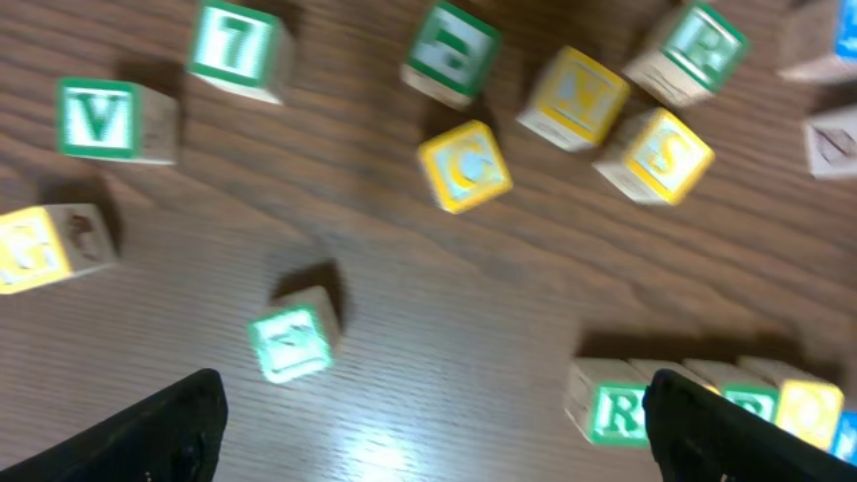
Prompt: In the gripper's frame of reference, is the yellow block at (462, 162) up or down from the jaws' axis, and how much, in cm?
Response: up 2.2 cm

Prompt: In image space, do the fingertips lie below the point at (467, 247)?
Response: yes

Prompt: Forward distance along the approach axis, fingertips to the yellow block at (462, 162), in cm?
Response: 10.8 cm

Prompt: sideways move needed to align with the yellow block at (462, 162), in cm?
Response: right 1.4 cm

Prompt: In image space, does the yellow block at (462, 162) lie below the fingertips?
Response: no

